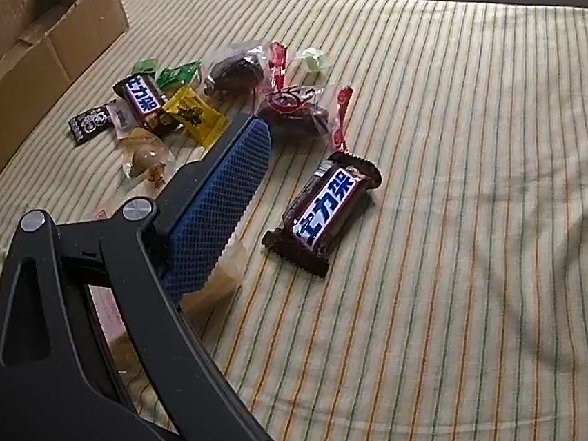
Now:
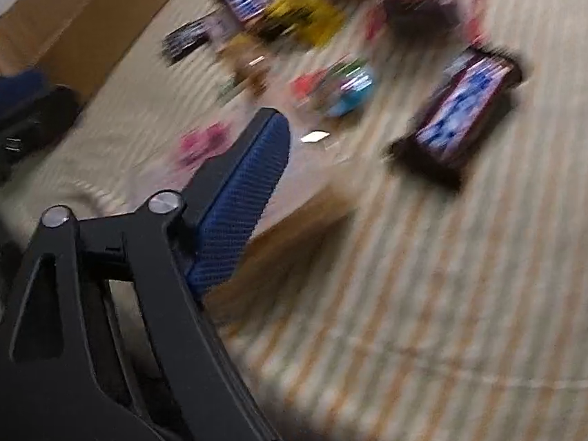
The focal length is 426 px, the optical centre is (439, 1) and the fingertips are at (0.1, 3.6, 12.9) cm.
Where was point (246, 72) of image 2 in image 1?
[146, 163]
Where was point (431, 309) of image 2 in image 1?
[307, 369]
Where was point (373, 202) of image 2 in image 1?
[254, 282]
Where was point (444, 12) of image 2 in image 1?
[314, 122]
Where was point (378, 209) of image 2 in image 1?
[258, 288]
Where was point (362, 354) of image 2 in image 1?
[255, 404]
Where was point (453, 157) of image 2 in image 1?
[320, 246]
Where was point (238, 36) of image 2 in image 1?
[136, 129]
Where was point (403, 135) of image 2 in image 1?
[278, 226]
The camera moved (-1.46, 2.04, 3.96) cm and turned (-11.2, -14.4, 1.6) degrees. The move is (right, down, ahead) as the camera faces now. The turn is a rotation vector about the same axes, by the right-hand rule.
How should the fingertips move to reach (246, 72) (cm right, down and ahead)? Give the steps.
Match in image 1: (146, 163)
Lens distortion: too large to triangulate
Depth ≈ 23.1 cm
Right of the camera ≈ -11.4 cm
Down from the camera ≈ 4.2 cm
From the fingertips = (right, down, depth) - fingertips = (-11.4, 4.2, 23.1) - (0.1, 3.6, 12.9) = (-11.5, 0.6, 10.2) cm
Would closing now pinch that exact spot? no
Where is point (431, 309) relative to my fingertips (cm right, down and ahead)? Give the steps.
Match in image 1: (307, 369)
Lens distortion: too large to triangulate
Depth ≈ 13.6 cm
Right of the camera ≈ -0.3 cm
Down from the camera ≈ 12.2 cm
From the fingertips = (right, down, depth) - fingertips = (-0.3, 12.2, 13.6) - (0.1, 3.6, 12.9) = (-0.4, 8.6, 0.7) cm
Would closing now pinch that exact spot? no
